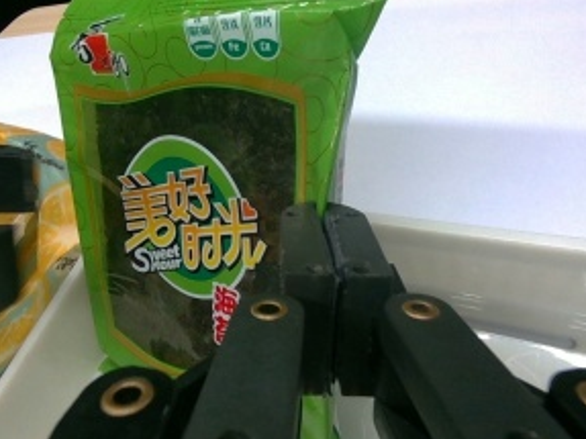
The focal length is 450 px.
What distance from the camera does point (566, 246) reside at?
4.90 inches

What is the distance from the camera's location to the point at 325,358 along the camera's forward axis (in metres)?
0.079

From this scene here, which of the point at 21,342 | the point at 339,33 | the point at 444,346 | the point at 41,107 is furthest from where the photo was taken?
the point at 41,107

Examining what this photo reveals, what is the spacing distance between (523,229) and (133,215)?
0.142 meters

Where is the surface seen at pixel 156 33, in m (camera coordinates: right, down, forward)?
(-0.032, -0.043, 0.101)

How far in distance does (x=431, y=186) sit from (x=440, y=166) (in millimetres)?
12

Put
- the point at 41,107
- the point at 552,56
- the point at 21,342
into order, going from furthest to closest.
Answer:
1. the point at 41,107
2. the point at 552,56
3. the point at 21,342

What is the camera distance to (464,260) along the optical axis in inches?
5.63

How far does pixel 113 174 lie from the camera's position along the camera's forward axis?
5.24 inches

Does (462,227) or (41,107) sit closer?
(462,227)

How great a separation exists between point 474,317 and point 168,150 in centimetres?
11.4

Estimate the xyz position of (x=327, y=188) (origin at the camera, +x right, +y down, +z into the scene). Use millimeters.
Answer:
(8, -7, 100)

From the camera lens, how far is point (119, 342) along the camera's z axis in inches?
6.47

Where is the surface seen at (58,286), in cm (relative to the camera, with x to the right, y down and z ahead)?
(-9.9, 2.8, 18.3)

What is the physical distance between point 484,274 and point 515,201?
5.2 centimetres

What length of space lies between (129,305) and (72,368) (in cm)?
4.9

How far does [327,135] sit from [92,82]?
69mm

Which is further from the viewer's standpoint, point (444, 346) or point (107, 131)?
point (107, 131)

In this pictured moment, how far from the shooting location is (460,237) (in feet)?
0.449

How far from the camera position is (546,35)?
0.228m

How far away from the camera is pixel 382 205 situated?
7.79 inches

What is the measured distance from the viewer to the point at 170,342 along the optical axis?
145mm

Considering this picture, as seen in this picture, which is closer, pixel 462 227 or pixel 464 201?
pixel 462 227
